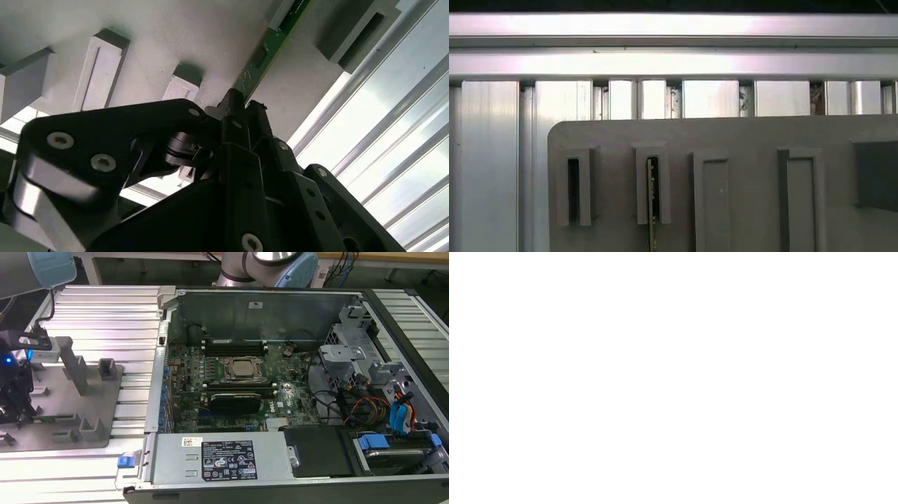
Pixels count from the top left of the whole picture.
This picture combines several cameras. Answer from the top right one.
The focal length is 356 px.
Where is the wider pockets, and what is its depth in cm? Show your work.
Pixel: (712, 208)
Edge pixels: (694, 210), (729, 209)
Size in pixels = √((729 − 694)² + (210 − 209)²) = 35 px
Physical size ≈ 1.8 cm
Distance from the camera = focal length × physical size ÷ size in pixels = 356 × 1.8 ÷ 35 = 18.3 cm
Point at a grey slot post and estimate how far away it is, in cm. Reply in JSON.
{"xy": [642, 186], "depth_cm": 16.6}
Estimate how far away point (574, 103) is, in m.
0.191
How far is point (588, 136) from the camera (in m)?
0.184
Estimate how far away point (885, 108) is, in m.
0.197
